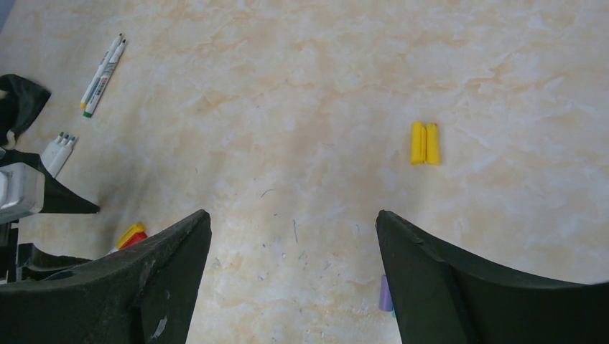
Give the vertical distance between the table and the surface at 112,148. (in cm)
0
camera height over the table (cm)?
31
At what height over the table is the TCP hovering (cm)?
17
